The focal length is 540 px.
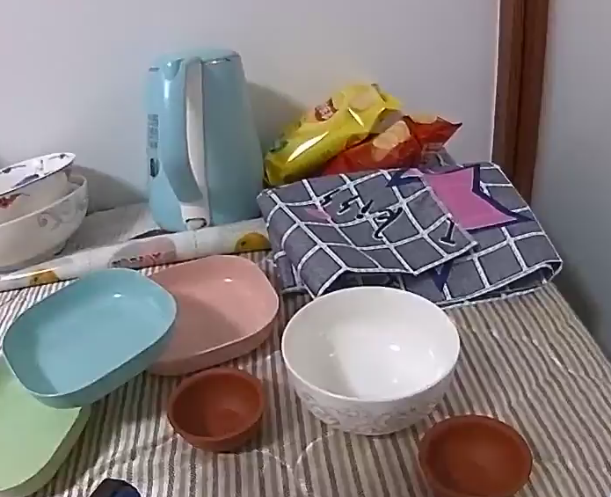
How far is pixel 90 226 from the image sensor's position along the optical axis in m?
0.704

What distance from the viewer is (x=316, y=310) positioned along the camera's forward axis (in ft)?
1.340

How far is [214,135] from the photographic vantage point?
0.592 metres

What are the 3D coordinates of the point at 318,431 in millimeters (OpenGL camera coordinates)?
(8, -131, -375)

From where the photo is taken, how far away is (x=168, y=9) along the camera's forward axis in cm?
65.5

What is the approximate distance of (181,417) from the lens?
0.368 meters

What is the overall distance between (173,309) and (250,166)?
26.2 centimetres

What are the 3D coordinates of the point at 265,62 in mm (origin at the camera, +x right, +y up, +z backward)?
(-59, 254, -706)

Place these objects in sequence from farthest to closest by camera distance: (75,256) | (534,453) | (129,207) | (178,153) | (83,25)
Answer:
(129,207), (83,25), (75,256), (178,153), (534,453)

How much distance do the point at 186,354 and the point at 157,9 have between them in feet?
1.519

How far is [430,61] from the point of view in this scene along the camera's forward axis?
729 millimetres

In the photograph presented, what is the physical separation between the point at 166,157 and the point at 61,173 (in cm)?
17.7

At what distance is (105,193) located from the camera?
2.488ft

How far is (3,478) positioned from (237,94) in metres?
0.457

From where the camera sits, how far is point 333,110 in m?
0.667

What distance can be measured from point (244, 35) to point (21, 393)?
0.511 metres

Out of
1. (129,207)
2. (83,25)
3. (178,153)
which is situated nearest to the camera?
(178,153)

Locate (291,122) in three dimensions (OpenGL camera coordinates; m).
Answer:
(-0.022, 0.177, -0.747)

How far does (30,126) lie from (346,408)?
2.056ft

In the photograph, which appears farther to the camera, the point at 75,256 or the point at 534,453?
the point at 75,256

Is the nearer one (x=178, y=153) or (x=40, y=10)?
(x=178, y=153)

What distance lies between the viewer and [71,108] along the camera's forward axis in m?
0.694

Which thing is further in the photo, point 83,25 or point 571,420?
point 83,25
